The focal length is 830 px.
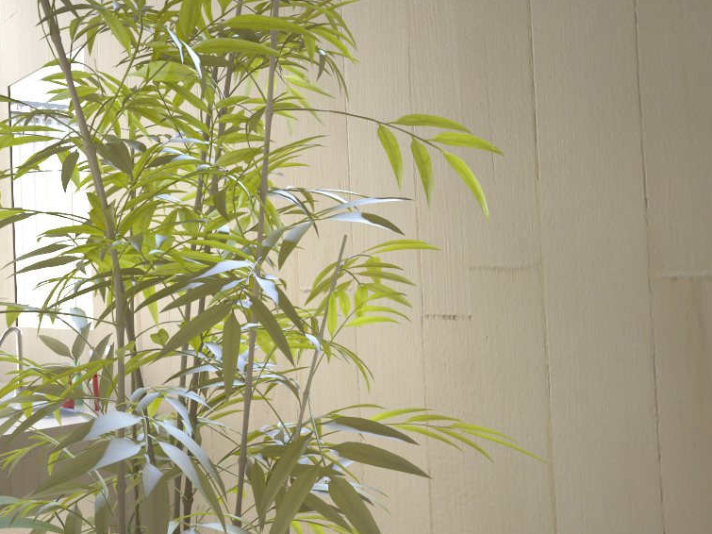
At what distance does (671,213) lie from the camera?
3.66 ft

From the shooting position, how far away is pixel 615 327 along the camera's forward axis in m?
1.19

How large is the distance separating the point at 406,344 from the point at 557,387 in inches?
13.0

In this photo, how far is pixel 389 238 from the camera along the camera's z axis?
1538 millimetres

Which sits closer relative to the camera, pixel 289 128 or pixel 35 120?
pixel 289 128

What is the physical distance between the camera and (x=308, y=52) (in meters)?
1.05

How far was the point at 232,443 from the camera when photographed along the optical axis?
1958 millimetres

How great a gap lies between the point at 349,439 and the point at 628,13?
932mm

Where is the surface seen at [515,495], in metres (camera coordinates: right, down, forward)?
(0.25, 0.36, 1.33)

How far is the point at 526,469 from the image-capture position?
1.32 metres

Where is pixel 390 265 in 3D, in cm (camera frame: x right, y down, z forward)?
(5, 0, 116)

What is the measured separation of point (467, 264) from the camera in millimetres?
1396

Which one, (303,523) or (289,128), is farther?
(303,523)

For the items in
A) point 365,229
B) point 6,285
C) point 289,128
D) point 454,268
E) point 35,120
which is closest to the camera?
point 289,128

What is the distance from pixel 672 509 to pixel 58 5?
2.36 meters

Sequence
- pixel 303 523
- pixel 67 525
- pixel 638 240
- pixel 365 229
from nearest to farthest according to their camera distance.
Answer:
pixel 67 525
pixel 638 240
pixel 365 229
pixel 303 523

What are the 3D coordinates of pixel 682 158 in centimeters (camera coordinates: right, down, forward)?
(44, -14, 110)

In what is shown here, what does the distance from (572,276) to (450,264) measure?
247 millimetres

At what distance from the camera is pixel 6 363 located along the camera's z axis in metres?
3.10

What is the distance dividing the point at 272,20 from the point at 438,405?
830 mm

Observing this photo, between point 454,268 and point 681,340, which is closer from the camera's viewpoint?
point 681,340

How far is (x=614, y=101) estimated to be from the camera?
118 cm

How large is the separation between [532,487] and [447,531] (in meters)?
0.21
